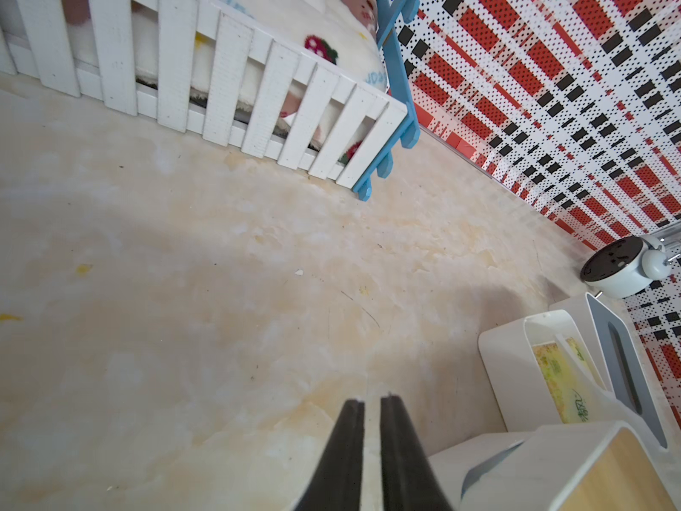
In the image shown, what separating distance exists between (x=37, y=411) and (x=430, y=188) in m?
0.412

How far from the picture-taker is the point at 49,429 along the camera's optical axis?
15.3cm

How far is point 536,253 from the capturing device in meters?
0.498

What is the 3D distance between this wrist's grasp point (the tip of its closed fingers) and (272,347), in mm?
134

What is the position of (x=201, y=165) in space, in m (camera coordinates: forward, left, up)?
(0.251, 0.113, 0.070)

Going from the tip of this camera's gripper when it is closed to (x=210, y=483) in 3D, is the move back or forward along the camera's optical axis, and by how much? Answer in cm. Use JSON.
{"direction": "forward", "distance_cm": 7.4}

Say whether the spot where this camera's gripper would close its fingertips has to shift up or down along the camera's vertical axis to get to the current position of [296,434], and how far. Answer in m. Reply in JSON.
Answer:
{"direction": "down", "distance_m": 0.063}

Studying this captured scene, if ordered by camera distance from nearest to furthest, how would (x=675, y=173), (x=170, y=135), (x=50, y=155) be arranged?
1. (x=50, y=155)
2. (x=170, y=135)
3. (x=675, y=173)

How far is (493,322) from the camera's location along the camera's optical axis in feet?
1.156

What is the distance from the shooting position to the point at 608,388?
1.066ft

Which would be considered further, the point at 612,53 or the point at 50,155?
the point at 612,53

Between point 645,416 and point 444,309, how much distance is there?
0.305m

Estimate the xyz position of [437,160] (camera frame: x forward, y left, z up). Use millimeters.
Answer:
(457, -162, 146)

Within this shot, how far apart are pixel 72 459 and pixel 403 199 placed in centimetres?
34.0

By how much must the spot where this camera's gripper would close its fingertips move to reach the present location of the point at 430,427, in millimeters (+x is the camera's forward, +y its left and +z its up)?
(151, -70, -92)

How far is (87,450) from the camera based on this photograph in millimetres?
155

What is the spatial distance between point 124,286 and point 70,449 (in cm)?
7.9

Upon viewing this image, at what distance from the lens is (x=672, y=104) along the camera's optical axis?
1.400ft

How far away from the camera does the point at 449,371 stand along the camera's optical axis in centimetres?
28.3

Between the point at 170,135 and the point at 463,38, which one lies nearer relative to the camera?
the point at 170,135

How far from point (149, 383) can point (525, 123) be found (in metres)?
0.636

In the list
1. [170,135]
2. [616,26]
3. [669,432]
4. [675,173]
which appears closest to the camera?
[170,135]

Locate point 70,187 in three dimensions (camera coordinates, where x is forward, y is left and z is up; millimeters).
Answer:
(200, 169, 40)

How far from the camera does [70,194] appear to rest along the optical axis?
0.653 feet

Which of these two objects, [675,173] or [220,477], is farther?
[675,173]

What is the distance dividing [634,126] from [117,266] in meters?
0.762

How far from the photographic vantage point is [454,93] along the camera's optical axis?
1.585 feet
